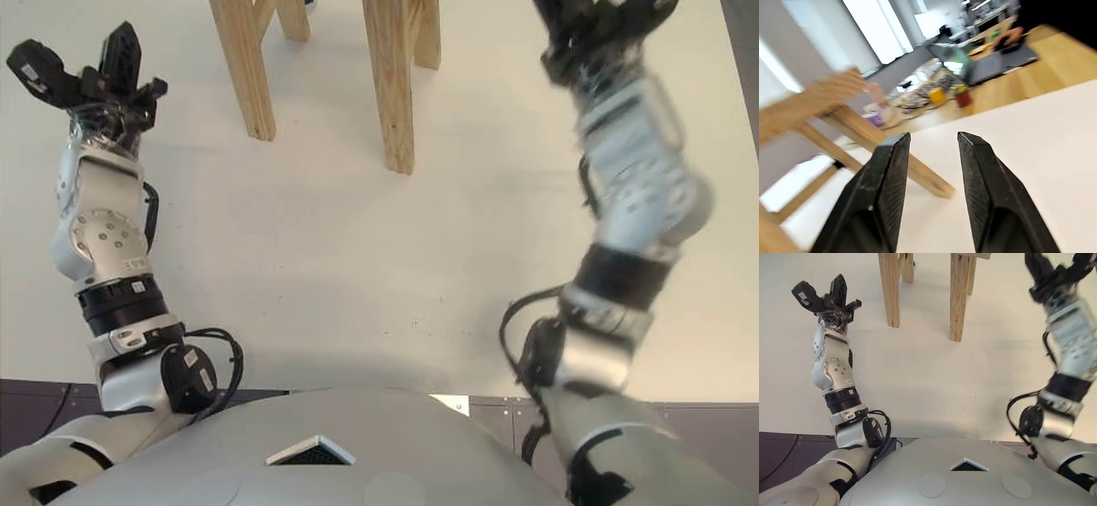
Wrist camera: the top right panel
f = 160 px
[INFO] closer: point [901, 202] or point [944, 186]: point [901, 202]
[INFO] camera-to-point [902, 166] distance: 3.1 inches
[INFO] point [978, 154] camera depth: 2.7 inches
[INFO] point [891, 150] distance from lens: 2.7 inches
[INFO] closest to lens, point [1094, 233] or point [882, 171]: point [882, 171]
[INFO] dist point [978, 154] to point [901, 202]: 1.7 inches
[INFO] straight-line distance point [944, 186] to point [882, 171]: 8.0 inches
